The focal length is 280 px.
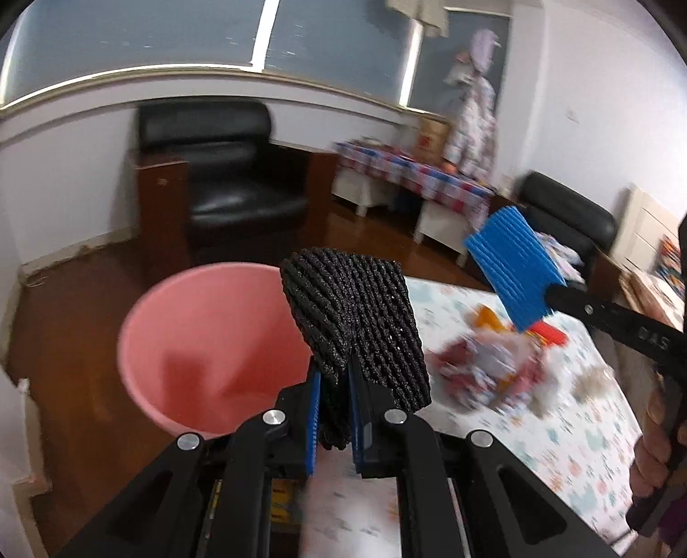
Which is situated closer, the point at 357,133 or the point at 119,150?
the point at 119,150

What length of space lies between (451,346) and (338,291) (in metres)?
0.199

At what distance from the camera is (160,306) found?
253 mm

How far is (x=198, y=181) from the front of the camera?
1175mm

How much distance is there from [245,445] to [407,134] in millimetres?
2337

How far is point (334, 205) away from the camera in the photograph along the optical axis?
229.6 cm

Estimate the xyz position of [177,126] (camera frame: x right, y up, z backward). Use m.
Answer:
(-0.801, 0.767, -1.049)

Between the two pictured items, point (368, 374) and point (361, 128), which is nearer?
point (368, 374)

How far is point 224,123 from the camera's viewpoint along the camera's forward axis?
1221mm

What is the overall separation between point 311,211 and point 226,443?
49.76 inches

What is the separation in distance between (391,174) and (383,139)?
0.854 meters

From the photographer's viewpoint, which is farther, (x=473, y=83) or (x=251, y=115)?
(x=473, y=83)

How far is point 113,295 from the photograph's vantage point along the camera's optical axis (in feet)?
2.927

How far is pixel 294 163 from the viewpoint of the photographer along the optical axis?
1.193m

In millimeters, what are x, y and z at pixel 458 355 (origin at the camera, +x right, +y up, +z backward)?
(120, -78, -265)

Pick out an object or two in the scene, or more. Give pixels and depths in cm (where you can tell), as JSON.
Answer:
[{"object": "blue net", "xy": [514, 268]}, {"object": "pink bin", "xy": [201, 349], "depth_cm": 32.4}, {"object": "black foam net", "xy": [360, 322]}]

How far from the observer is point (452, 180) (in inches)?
60.50

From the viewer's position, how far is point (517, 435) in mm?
216
